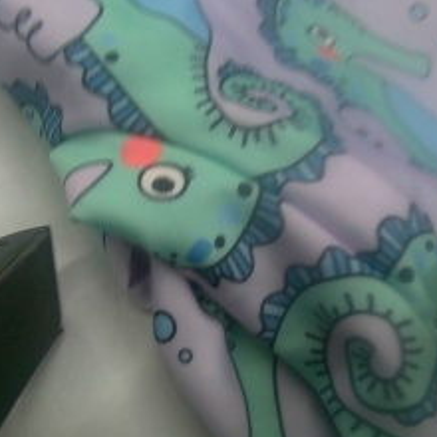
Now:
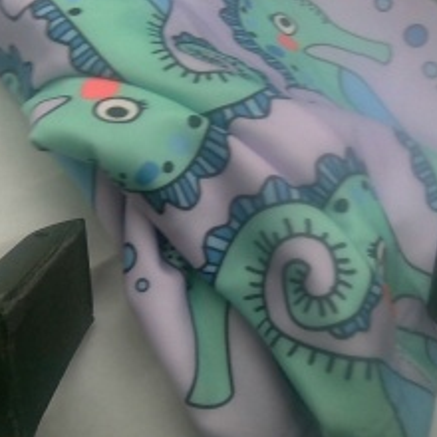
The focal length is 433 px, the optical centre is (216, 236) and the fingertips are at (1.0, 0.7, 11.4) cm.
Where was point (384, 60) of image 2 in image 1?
[426, 72]
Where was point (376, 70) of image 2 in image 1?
[420, 82]
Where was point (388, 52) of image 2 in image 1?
[429, 63]
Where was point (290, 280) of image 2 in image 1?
[353, 355]
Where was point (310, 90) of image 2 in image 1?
[360, 108]
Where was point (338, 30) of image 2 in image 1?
[377, 42]
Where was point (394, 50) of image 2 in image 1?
[435, 61]
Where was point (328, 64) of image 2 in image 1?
[373, 76]
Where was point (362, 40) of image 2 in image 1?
[402, 52]
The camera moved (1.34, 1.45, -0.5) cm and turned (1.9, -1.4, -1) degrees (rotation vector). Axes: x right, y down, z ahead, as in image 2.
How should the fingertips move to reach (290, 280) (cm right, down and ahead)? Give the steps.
Same point in image 1: (353, 355)
Lens distortion: small
With the camera's turn undone = (353, 355) rotated by (-1.9, 1.4, 1) degrees = (364, 374)
Disparity in y = 374 - 280 = 94 px
Pixels from centre = 374 - 236 = 138 px
Depth = (focal length * move down - pixels from centre * move ahead) / disparity = (433 * 1.45 - 138 * (-0.5)) / 94 = (627.85 - (-69)) / 94 = 696.85 / 94 = 7.4 cm
Right of the camera = (x - centre x) * depth / focal length = (290 - 216) * 7.4 / 433 = 1.3 cm
Down from the camera = (y - centre y) * depth / focal length = (280 - 236) * 7.4 / 433 = 0.8 cm
From the fingertips = (right, down, depth) - fingertips = (1.3, 0.8, 7.4) - (1.0, 0.7, 11.4) = (0.3, 0.1, -4.0) cm
Between the fingers? maybe
